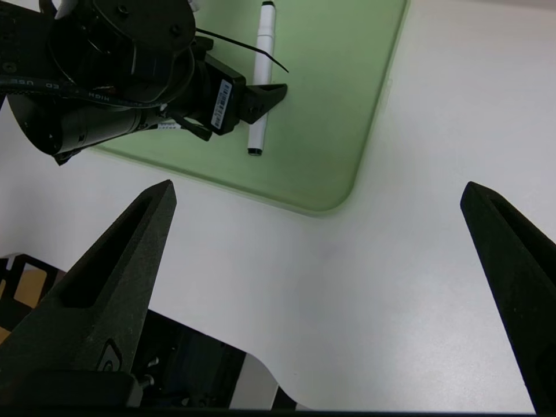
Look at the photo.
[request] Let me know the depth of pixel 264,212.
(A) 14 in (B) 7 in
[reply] (A) 14 in
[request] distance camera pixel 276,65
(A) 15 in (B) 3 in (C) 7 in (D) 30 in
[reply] (A) 15 in
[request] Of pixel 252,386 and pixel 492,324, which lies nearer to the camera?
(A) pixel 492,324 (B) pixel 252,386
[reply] (A) pixel 492,324
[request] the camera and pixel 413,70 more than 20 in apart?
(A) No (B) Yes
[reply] (A) No
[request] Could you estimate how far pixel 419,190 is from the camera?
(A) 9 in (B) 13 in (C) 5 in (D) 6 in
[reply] (B) 13 in
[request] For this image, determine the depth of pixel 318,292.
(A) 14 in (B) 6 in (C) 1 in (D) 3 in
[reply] (A) 14 in
